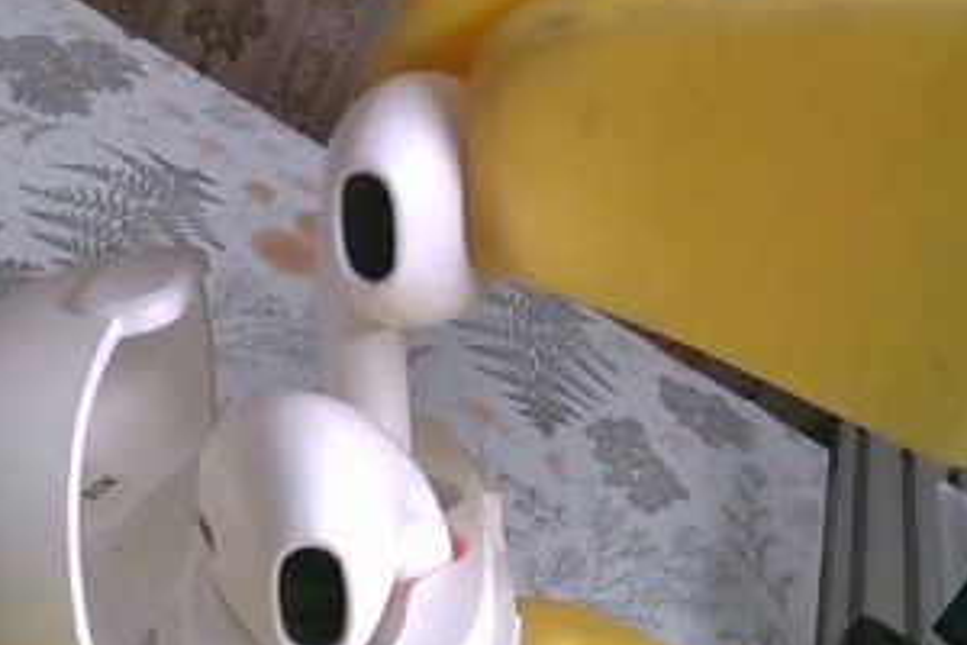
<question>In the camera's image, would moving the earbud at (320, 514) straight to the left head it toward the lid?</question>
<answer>Yes</answer>
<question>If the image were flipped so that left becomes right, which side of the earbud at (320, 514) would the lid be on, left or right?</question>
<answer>Right</answer>
